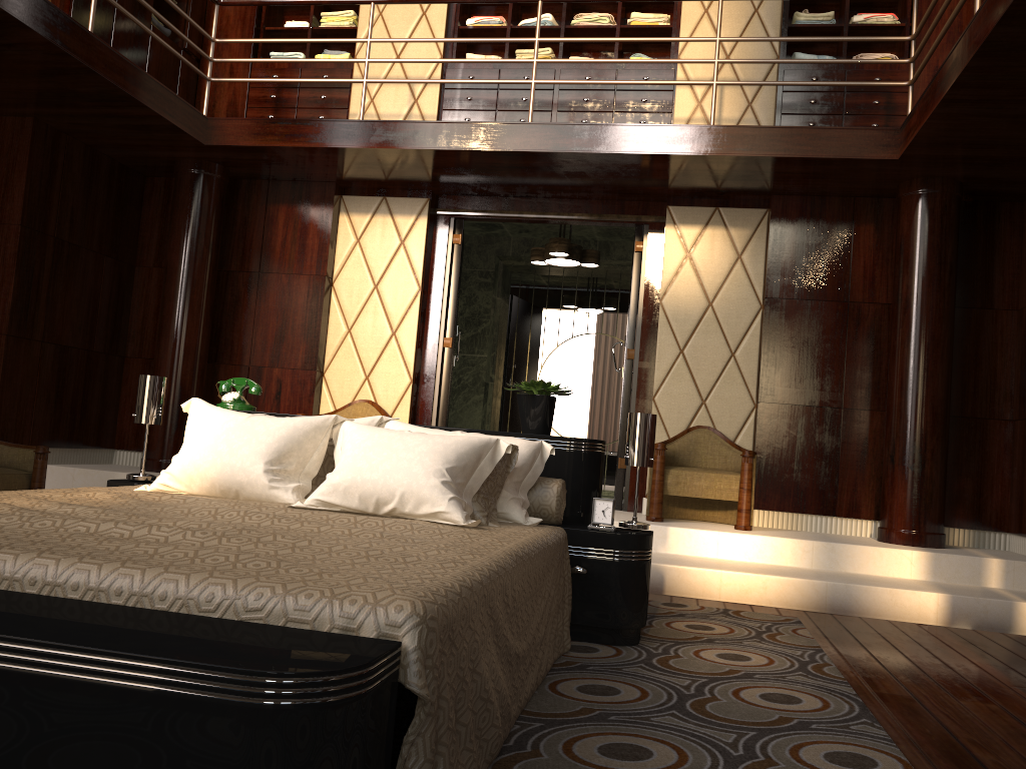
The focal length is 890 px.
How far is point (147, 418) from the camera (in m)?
3.256
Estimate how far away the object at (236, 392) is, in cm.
352.1
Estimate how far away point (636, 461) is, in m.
2.949
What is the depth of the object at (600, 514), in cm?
288.9
